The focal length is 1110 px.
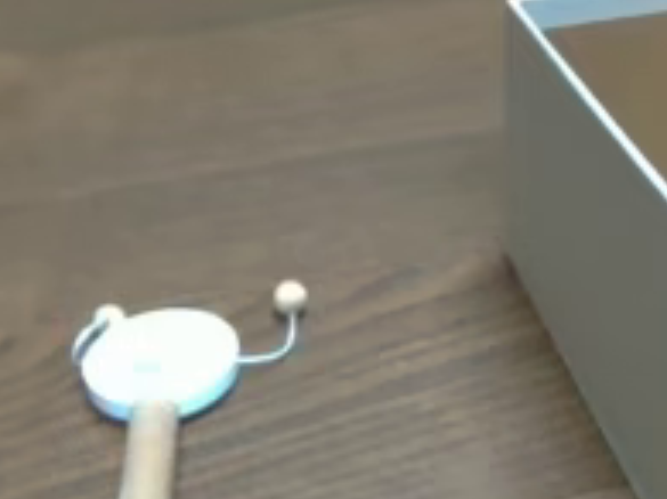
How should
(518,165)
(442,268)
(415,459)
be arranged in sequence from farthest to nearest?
(442,268) → (518,165) → (415,459)

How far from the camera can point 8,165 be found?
496 mm

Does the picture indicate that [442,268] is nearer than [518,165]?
No

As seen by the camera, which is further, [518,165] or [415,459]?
[518,165]

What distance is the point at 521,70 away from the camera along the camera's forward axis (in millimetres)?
353

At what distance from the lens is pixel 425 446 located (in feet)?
1.124

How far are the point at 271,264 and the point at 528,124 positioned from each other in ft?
0.388

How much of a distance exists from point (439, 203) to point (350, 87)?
111 mm

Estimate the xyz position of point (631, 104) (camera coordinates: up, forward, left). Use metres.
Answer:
(0.051, 0.383, -0.105)

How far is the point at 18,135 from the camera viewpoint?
0.519 meters

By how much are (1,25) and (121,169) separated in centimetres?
15.0

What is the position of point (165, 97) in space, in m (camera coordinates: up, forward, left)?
(0.074, 0.538, 0.081)

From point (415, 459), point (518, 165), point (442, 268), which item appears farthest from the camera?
point (442, 268)

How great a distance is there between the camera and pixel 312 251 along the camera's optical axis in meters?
0.429

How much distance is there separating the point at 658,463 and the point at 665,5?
15.8 cm

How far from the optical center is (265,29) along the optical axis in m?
0.599

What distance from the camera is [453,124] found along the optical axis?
1.640 feet

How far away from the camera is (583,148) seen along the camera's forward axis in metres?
0.308

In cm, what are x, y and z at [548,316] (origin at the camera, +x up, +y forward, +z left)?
(-2.2, 37.3, -7.2)

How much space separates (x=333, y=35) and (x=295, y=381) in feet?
0.870

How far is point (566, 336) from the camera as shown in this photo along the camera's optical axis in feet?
1.175

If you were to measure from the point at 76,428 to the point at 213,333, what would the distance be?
5.3 cm
